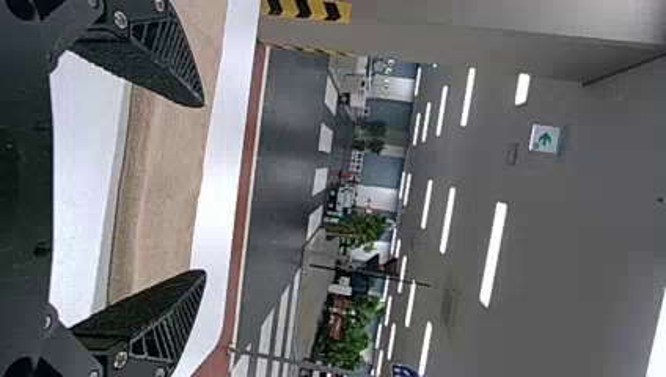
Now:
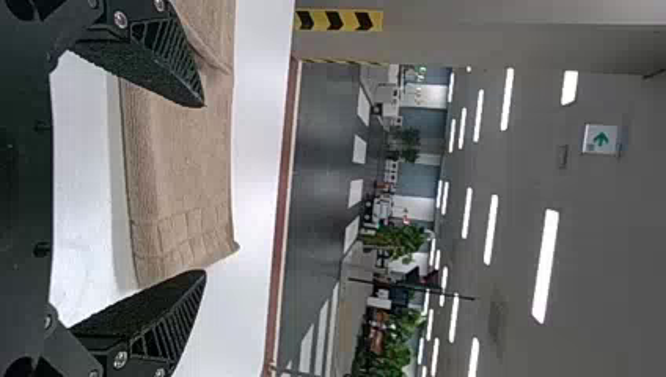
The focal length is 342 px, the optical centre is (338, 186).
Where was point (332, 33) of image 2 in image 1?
[300, 21]
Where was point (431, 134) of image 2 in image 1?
[396, 126]
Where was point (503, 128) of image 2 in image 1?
[463, 123]
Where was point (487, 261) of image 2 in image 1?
[443, 250]
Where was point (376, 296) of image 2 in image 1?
[337, 283]
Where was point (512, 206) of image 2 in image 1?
[468, 199]
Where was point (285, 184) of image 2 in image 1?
[249, 169]
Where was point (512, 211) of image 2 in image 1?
[467, 203]
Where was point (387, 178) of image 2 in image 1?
[352, 168]
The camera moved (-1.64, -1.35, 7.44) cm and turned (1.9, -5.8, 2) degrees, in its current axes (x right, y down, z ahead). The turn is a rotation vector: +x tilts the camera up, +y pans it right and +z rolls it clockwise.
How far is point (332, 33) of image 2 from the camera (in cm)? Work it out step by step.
Match in image 1: (300, 21)
Lens distortion: small
Corrected for the turn = (300, 21) rotated by (-1.9, 5.8, -2) degrees = (330, 37)
Disparity in y = 37 - 33 = 4 px, too small to triangulate
Depth by eye ≈ 231.4 cm
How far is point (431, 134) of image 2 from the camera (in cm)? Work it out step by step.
Match in image 1: (396, 126)
Lens distortion: small
Corrected for the turn = (396, 126) rotated by (-1.9, 5.8, -2) degrees = (430, 134)
Disparity in x = 430 - 431 = -1 px, too small to triangulate
Depth by eye ≈ 1118.0 cm
